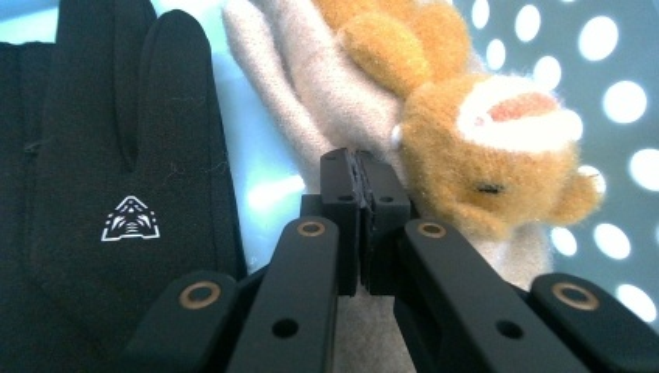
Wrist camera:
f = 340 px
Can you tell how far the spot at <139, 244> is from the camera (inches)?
It's 3.9 in away.
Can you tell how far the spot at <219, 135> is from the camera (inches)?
It's 4.7 in away.
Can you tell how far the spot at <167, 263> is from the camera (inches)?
It's 3.9 in away.
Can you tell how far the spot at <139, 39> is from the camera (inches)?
It's 4.6 in away.
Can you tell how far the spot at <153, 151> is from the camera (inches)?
It's 4.1 in away.
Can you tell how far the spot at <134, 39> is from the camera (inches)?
It's 4.5 in away.
